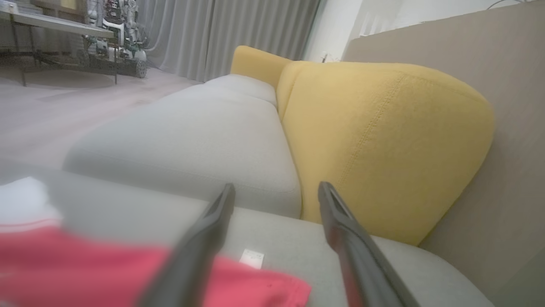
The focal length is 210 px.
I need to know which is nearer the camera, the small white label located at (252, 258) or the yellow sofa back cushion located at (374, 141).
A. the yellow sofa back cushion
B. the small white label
B

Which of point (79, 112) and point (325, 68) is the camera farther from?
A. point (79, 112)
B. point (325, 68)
A

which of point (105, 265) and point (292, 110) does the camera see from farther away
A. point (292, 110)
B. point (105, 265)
A

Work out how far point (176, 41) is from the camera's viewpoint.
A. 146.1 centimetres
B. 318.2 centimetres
B

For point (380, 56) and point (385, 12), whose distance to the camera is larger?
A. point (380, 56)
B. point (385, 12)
B

